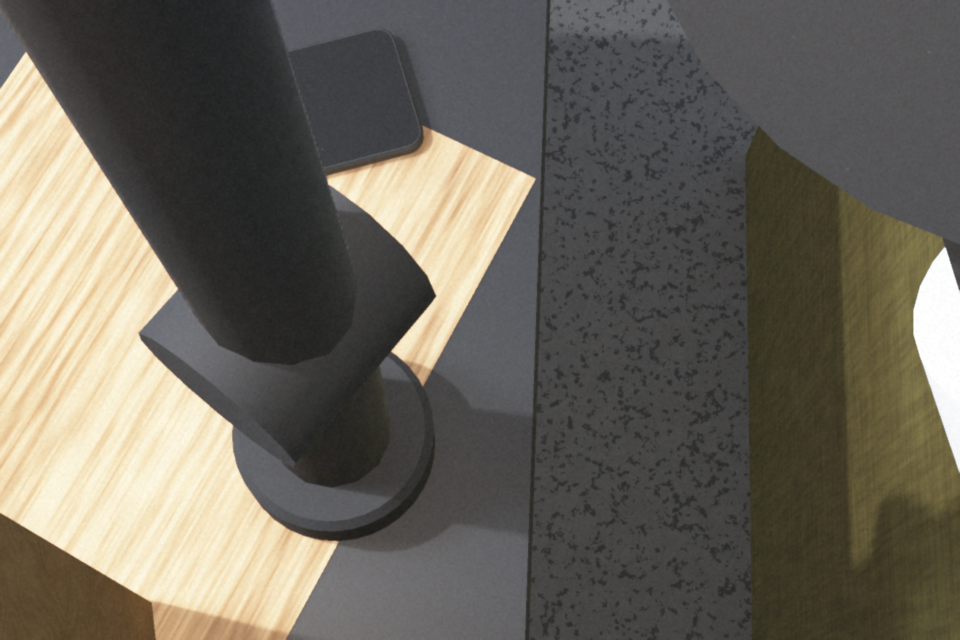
From the camera, how far is pixel [716, 579] in cm?
135.4 cm
How far is pixel [207, 317] away from pixel [826, 461] in cm?
72.7 cm
Please tell me whether pixel [542, 413] or pixel [207, 317] is farther from the camera.
pixel [542, 413]
Looking at this photo, what's the depth of pixel [909, 498] in cm?
86.0 cm
Looking at this photo, is pixel [826, 461] or pixel [361, 63] farther from where the picture was taken?
pixel [826, 461]
